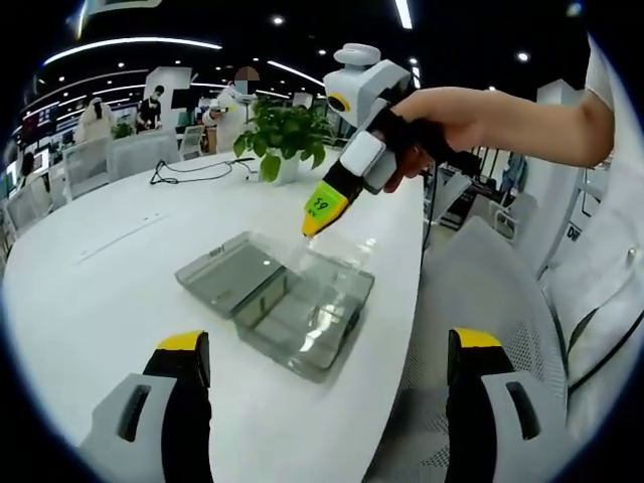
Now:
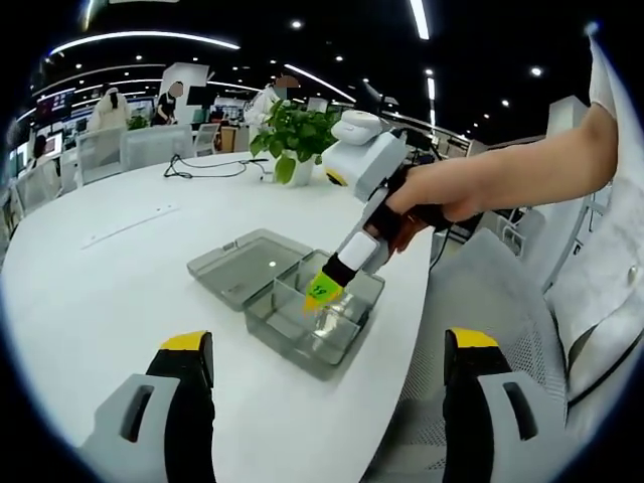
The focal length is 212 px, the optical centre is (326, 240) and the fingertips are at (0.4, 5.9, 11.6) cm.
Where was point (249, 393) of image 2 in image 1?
[244, 400]
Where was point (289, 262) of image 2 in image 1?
[276, 263]
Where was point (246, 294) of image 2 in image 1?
[234, 300]
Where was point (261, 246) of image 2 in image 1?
[247, 249]
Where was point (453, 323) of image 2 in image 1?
[448, 316]
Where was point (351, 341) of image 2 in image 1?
[343, 342]
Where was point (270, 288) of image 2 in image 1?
[258, 292]
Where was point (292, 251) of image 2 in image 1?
[279, 251]
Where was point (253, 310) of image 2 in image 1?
[241, 317]
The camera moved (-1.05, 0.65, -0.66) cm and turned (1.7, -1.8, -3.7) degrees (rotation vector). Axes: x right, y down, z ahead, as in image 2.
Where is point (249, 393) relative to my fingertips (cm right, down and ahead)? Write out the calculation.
Same point in image 1: (244, 400)
Lens distortion: too large to triangulate
Estimated depth ≈ 15.5 cm
Right of the camera ≈ -7.5 cm
Down from the camera ≈ 14.8 cm
From the fingertips = (right, down, depth) − fingertips = (-7.5, 14.8, 15.5) − (0.4, 5.9, 11.6) = (-7.9, 8.9, 3.9) cm
Between the fingers? no
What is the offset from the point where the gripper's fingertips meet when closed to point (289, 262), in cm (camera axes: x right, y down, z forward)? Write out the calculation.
Same point in image 1: (276, 263)
Lens distortion: small
Corrected for the turn = (276, 263) rotated by (-1.7, 1.8, 3.7) degrees = (281, 266)
Shift in x = 281 − 289 = -8 px, too small to triangulate
Estimated depth ≈ 31.3 cm
Right of the camera = (x − centre x) × depth ÷ focal length = (289 − 326) × 31.3 ÷ 212 = -5.5 cm
Down from the camera = (y − centre y) × depth ÷ focal length = (262 − 240) × 31.3 ÷ 212 = 3.2 cm
From the fingertips = (right, down, depth) − fingertips = (-5.5, 3.2, 31.3) − (0.4, 5.9, 11.6) = (-5.9, -2.7, 19.7) cm
Between the fingers? no
